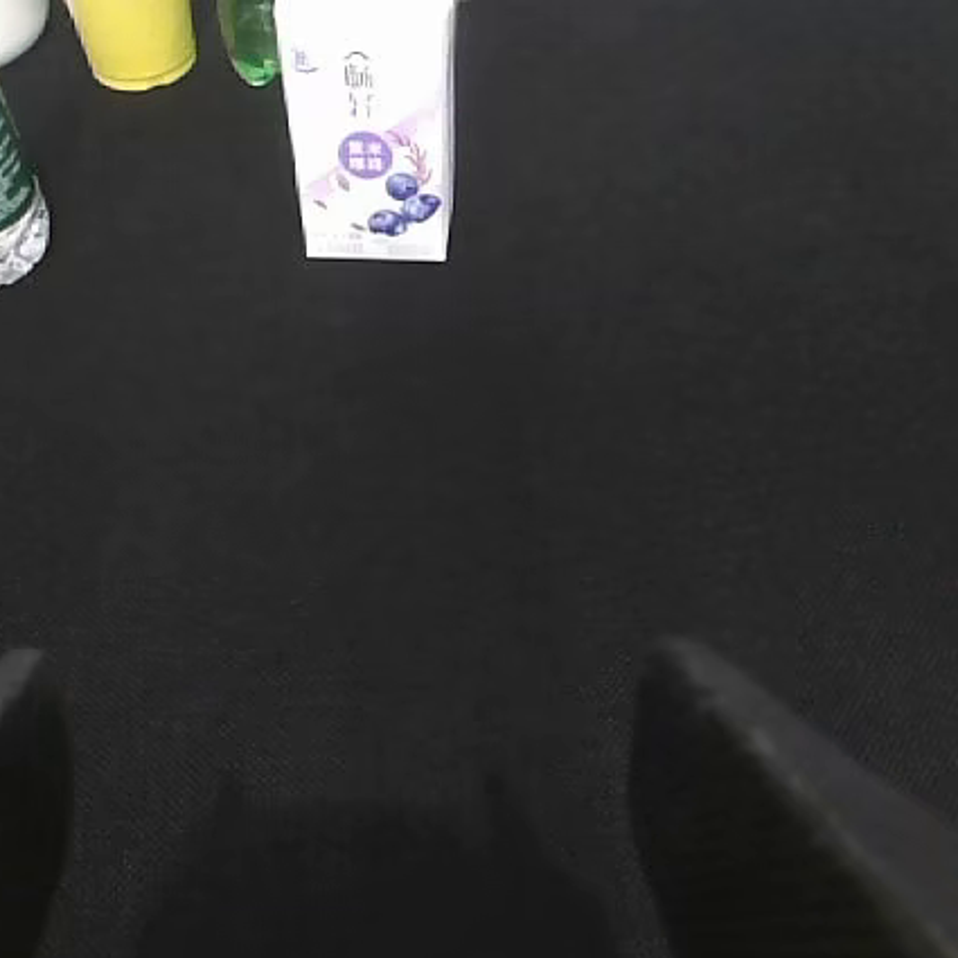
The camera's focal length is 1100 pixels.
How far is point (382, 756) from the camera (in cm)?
28.8
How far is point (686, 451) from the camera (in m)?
0.338
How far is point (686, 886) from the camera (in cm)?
10.7
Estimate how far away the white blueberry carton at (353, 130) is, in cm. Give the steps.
Physical size ≈ 5.3 cm
Edges: (291, 130), (451, 130)
Size in the image = 451 − 291 = 160 px
Depth = focal length × physical size ÷ size in the image = 1100 × 5.3 ÷ 160 = 36.4 cm
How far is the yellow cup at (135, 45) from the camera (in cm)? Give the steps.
Physical size ≈ 4.6 cm
Edges: (84, 45), (194, 45)
Size in the image = 194 − 84 = 110 px
Depth = focal length × physical size ÷ size in the image = 1100 × 4.6 ÷ 110 = 46.0 cm
